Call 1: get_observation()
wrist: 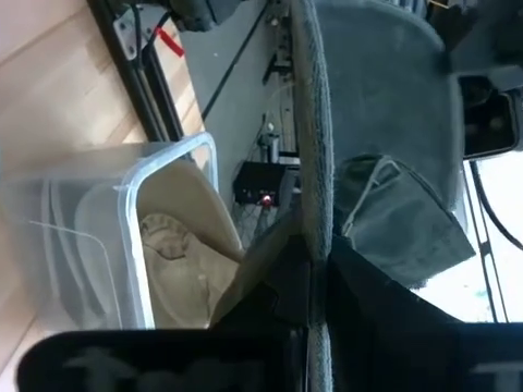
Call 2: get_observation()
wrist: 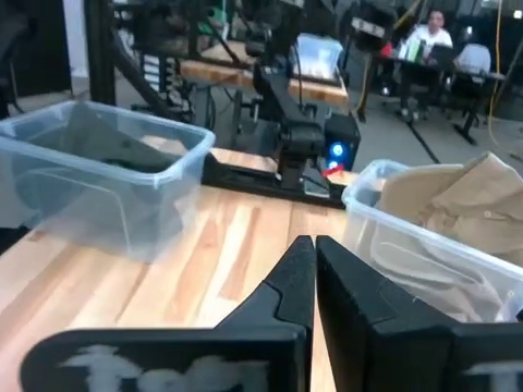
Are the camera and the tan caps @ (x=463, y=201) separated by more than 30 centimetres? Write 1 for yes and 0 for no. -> 1
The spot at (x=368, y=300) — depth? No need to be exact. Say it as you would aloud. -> Six centimetres
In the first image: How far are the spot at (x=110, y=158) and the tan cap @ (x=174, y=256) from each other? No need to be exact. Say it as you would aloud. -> Thirteen centimetres
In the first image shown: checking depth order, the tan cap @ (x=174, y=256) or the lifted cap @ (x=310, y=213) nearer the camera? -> The lifted cap
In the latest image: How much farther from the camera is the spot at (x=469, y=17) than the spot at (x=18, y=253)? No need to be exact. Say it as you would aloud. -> Three hundred seventy-four centimetres
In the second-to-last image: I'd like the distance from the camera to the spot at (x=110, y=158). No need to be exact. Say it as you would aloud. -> Thirty-nine centimetres
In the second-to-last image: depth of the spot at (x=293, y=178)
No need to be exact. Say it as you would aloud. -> Four hundred six centimetres
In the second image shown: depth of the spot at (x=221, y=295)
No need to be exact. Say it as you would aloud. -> Forty-seven centimetres
